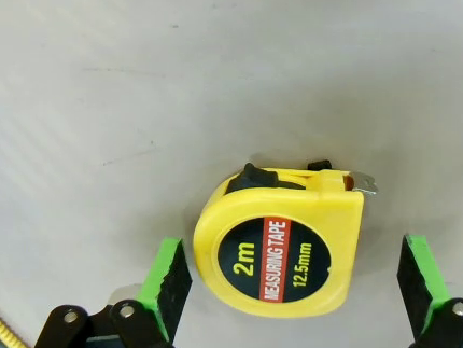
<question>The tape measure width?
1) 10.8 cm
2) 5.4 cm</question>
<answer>2</answer>
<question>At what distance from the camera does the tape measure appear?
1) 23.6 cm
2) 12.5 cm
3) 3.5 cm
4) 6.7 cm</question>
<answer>2</answer>
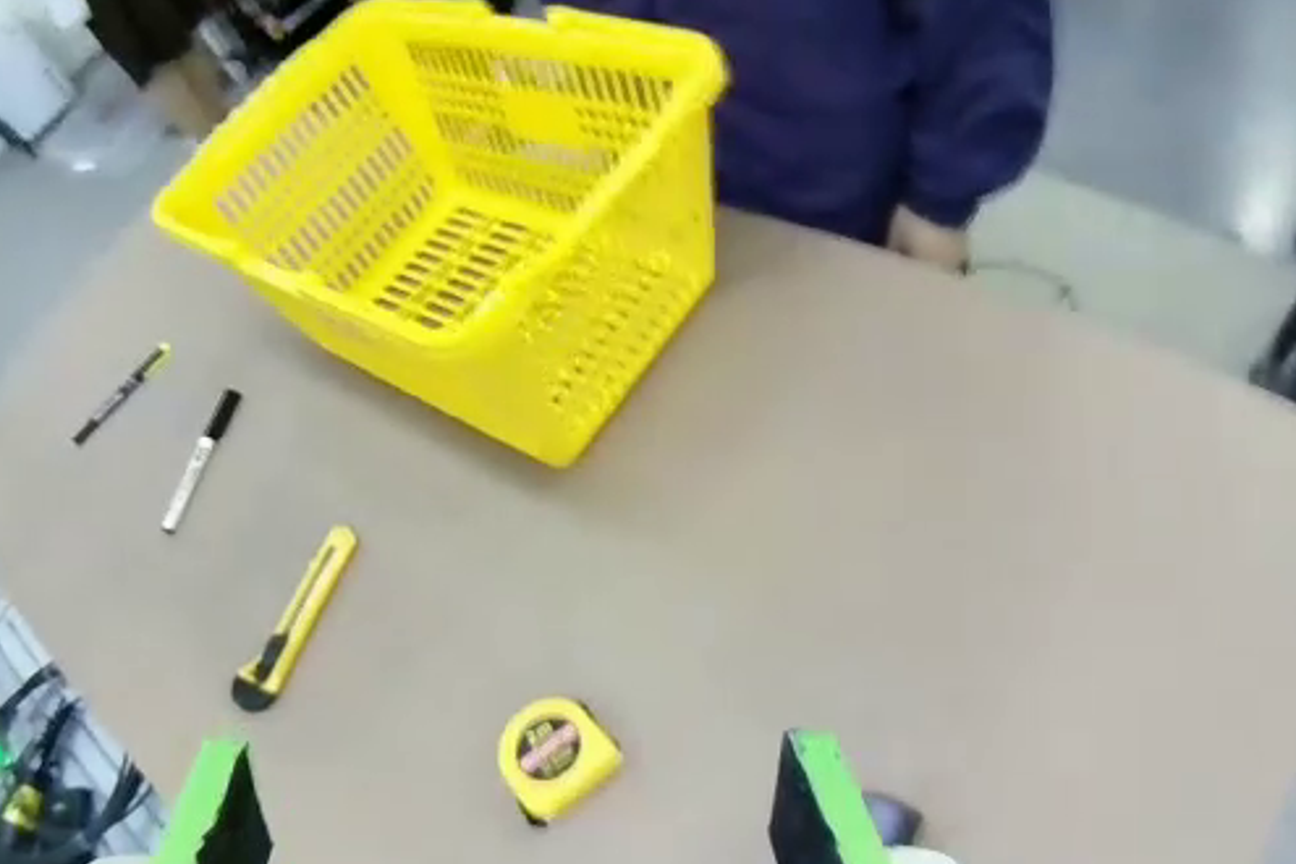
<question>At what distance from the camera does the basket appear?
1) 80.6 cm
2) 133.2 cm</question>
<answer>1</answer>
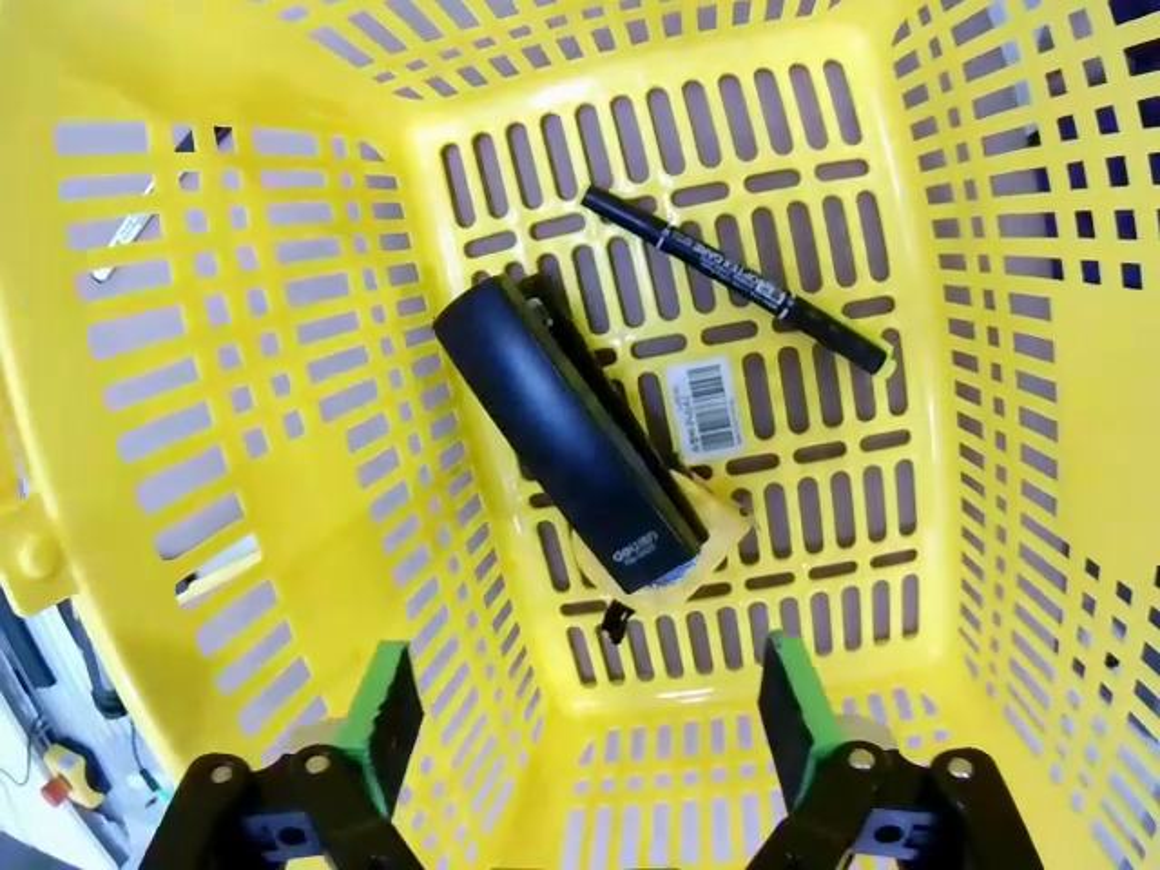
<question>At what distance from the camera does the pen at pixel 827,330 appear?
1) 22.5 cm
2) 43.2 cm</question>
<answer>1</answer>
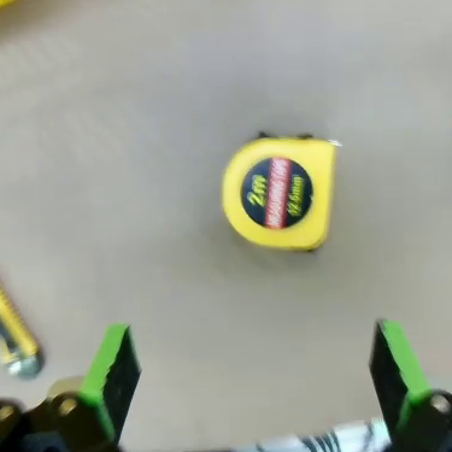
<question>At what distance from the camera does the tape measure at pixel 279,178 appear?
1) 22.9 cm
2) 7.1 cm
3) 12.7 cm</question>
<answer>1</answer>
